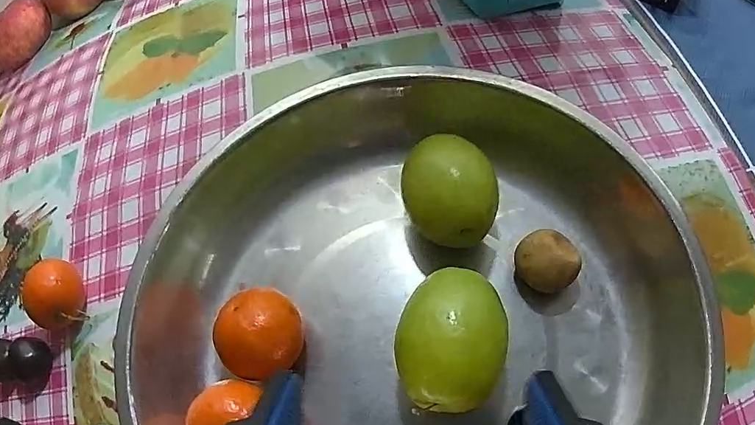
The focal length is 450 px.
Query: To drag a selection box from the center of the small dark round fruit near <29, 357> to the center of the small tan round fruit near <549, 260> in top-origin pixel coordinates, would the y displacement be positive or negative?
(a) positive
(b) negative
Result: (b) negative
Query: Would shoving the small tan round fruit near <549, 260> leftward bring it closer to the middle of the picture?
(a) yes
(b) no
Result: (a) yes
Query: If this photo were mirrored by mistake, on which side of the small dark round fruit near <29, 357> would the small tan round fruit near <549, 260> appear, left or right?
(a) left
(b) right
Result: (a) left
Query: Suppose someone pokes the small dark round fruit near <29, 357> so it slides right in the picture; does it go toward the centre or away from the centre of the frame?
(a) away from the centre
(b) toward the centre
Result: (b) toward the centre
